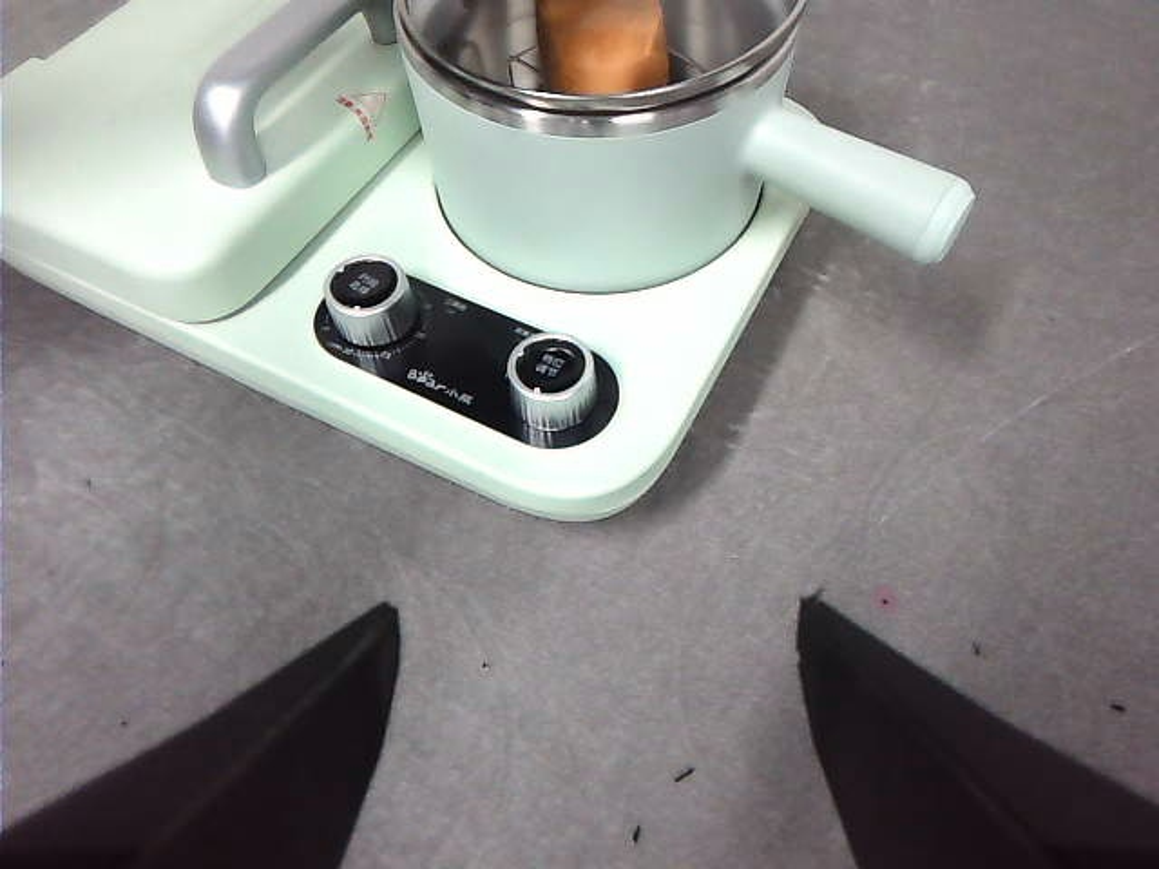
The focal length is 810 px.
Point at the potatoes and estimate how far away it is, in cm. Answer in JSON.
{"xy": [603, 38], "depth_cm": 31.6}
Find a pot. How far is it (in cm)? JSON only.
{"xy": [596, 200], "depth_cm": 30.5}
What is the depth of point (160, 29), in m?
0.40
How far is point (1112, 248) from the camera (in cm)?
43.5
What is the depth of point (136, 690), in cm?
31.8
